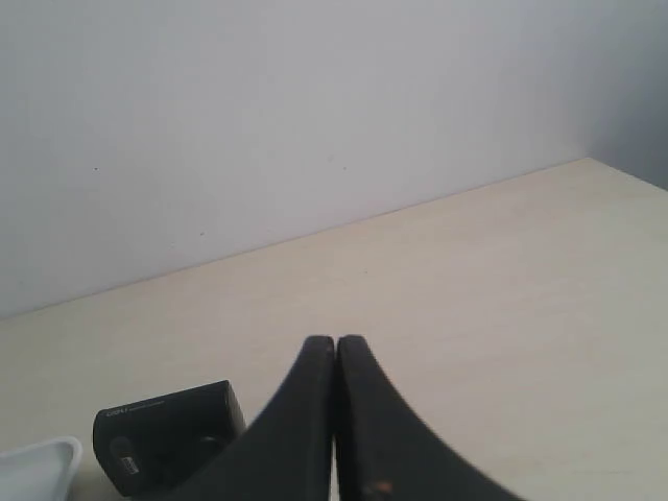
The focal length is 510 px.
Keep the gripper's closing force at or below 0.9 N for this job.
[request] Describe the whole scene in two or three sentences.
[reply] Dark gripper fingers reach in from the bottom over a mostly empty, light tan surface with a plain grey wall behind it. A few items sit toward the lower left, including a black boxy object and a pale, shallow object cut off by the edge of the photo.
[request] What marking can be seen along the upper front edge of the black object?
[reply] Small, light-coloured lettering
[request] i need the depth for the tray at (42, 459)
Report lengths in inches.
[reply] 16.8
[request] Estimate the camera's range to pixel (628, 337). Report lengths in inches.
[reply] 15.7
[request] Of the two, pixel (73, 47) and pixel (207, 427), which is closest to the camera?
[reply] pixel (207, 427)
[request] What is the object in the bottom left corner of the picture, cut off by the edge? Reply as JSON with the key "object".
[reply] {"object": "white tray"}
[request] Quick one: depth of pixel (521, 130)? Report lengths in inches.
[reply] 25.9
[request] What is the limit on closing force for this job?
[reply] 0.9 N
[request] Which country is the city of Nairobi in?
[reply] Nairobi is in Kenya.
